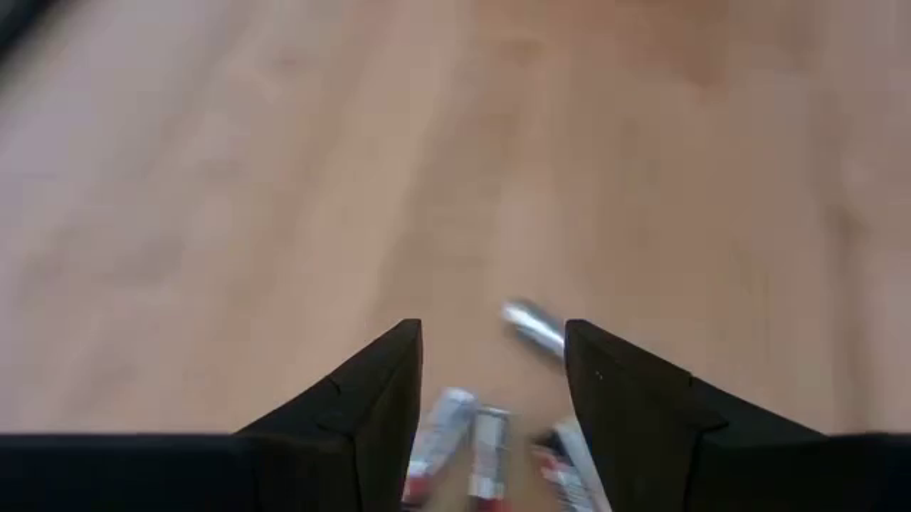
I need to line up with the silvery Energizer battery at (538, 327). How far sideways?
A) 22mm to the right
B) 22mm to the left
A) 22mm to the right
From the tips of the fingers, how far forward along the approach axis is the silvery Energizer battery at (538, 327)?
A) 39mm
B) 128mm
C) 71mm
C) 71mm
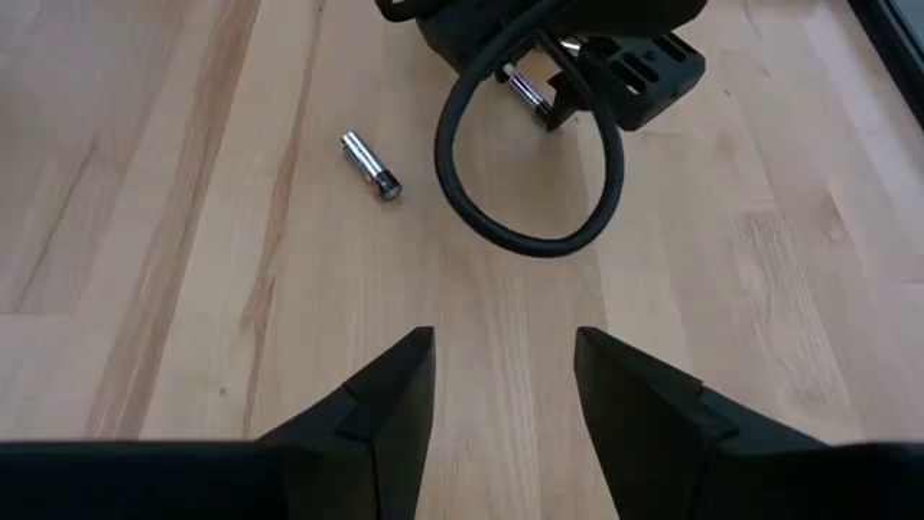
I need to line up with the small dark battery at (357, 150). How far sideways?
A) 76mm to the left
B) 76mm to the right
A) 76mm to the left
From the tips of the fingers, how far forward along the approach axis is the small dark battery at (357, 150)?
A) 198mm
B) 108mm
A) 198mm
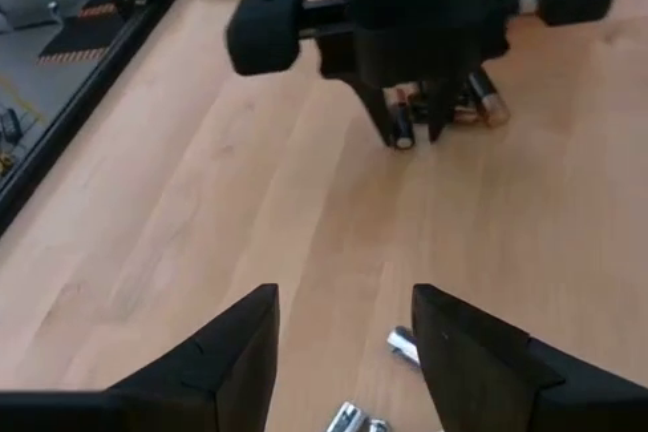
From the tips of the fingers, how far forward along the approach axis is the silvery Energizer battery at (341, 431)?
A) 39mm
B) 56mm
B) 56mm
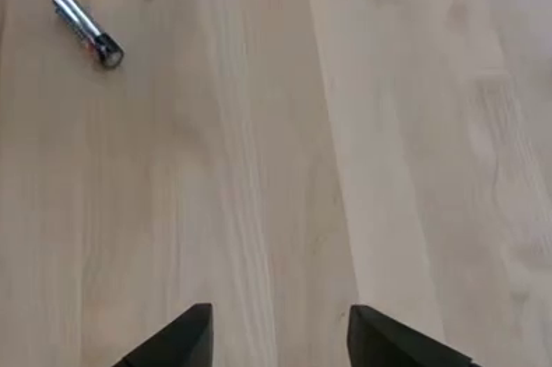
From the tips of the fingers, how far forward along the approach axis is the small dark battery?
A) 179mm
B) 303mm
A) 179mm
